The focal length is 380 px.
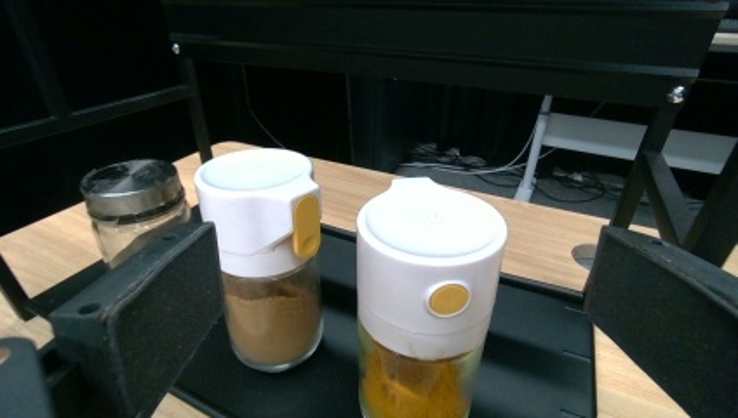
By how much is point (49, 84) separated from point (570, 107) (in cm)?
185.1

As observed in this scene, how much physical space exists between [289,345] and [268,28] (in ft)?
0.679

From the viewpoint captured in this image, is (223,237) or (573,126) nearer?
(223,237)

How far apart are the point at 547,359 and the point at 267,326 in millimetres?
161

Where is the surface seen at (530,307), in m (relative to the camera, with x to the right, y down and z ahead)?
(0.111, 0.066, 0.257)

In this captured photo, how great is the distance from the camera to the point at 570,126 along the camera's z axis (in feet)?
5.232

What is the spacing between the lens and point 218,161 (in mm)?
185

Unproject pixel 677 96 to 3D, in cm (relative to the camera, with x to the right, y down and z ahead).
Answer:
(16.1, -5.9, 19.4)

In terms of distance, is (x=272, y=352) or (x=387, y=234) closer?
(x=387, y=234)

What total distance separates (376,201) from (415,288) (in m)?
0.041

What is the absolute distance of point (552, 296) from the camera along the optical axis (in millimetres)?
264

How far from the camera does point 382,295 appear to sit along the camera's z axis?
137mm

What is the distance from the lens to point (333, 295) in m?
0.264

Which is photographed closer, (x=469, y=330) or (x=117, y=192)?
(x=469, y=330)

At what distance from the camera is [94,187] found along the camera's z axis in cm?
20.9

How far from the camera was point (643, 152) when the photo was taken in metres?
0.230

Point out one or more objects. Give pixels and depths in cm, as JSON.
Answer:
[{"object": "silver metal lid", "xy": [134, 204], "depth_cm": 20.8}]

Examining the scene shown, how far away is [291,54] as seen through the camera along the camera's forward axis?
0.864 feet
